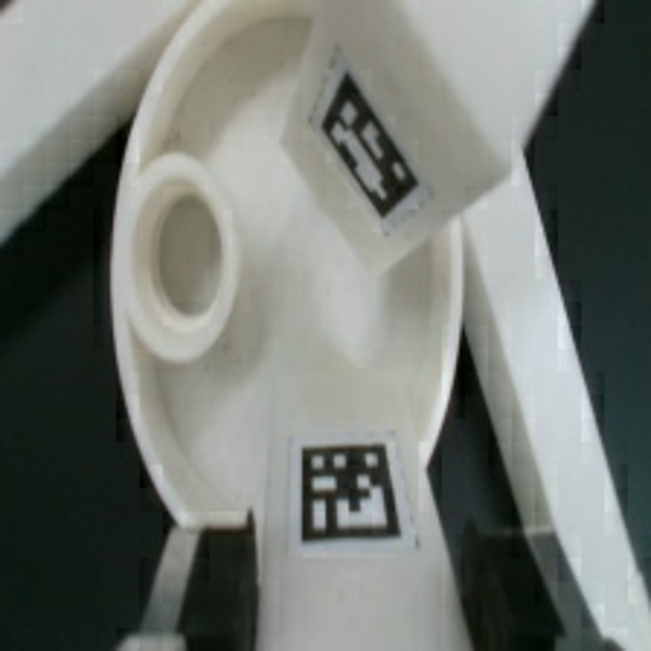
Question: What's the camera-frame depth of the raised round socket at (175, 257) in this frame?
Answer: 5.9 in

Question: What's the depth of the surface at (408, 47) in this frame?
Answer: 3.0 in

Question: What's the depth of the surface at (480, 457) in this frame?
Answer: 6.8 in

